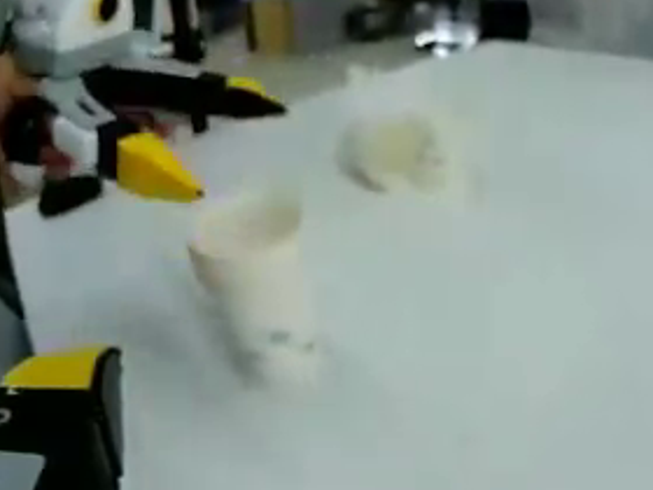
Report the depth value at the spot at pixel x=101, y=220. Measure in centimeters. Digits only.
54.7
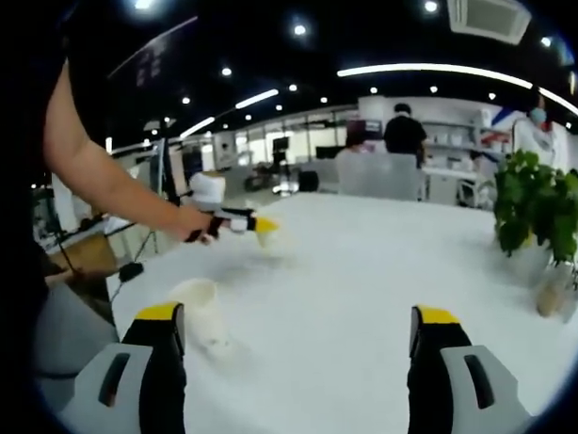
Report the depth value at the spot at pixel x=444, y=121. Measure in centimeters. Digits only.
315.8
